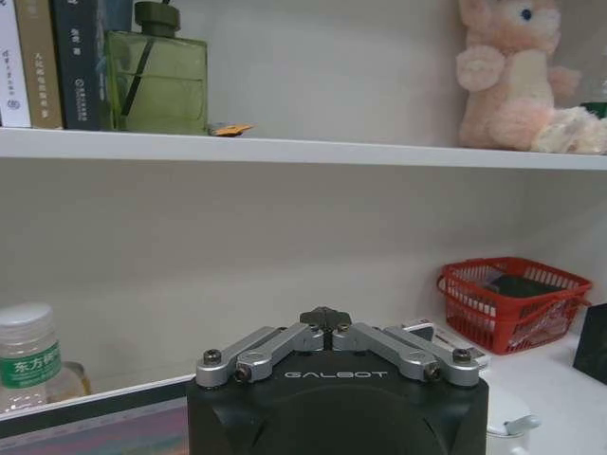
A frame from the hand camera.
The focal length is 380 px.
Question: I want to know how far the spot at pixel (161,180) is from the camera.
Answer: 498 mm.

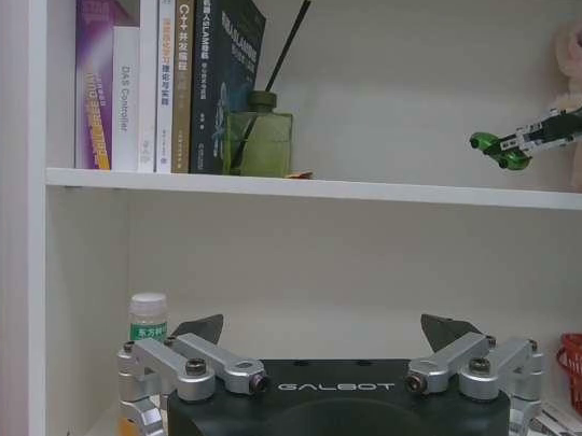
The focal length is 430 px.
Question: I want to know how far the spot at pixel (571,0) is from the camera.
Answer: 676 mm.

